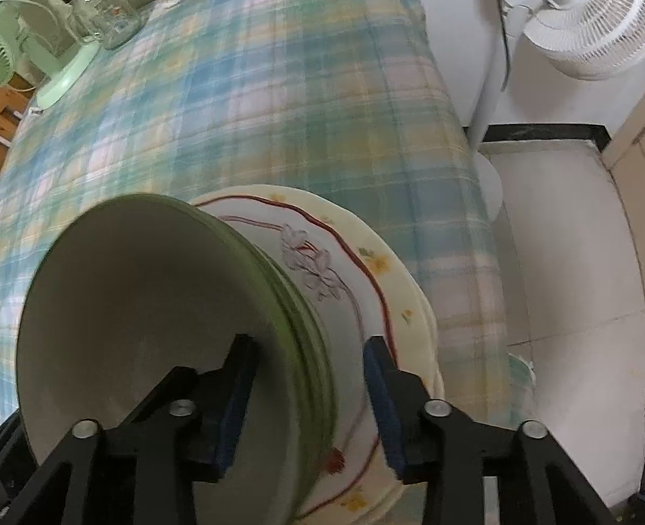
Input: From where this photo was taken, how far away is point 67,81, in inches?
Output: ~14.7 inches
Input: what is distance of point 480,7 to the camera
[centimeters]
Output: ~46.3 centimeters
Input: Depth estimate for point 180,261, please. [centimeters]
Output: ~11.2 centimeters
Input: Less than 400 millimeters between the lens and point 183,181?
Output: Yes
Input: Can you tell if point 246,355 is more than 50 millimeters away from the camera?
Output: Yes
